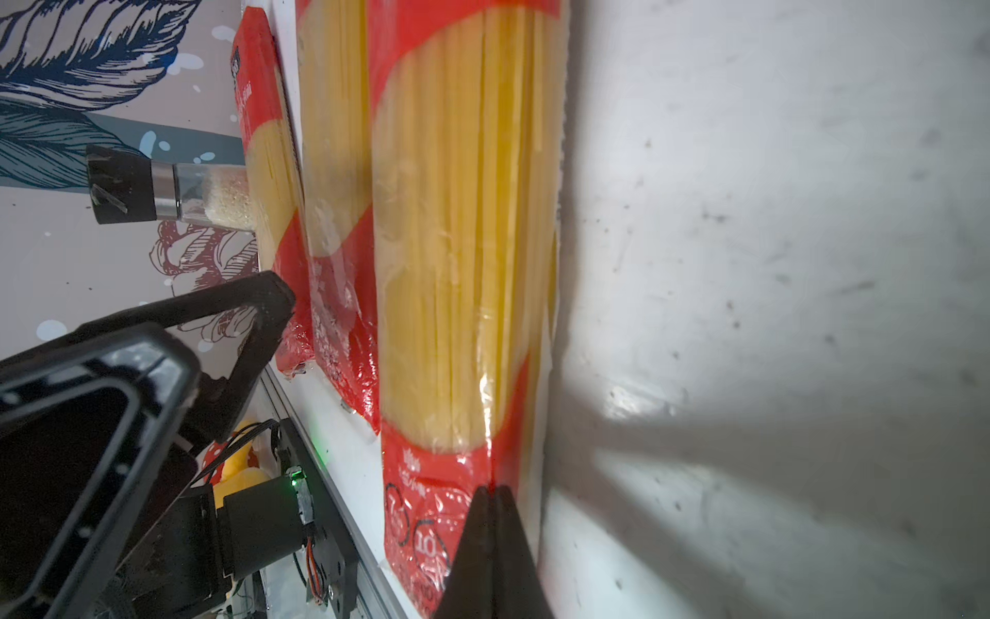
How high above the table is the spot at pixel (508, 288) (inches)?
0.8 in

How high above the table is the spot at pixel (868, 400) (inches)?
0.0 in

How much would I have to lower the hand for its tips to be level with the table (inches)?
1.0 in

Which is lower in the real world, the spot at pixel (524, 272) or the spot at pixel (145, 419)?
the spot at pixel (524, 272)

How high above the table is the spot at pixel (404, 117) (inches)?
1.2 in

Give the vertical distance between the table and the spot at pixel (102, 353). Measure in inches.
3.8 in

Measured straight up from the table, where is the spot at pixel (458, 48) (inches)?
1.0 in

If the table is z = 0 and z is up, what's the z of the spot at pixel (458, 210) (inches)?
1.1 in

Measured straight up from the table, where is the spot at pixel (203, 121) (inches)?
1.2 in

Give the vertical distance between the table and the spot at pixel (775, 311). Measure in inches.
0.0 in

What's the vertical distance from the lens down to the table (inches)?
3.3 in

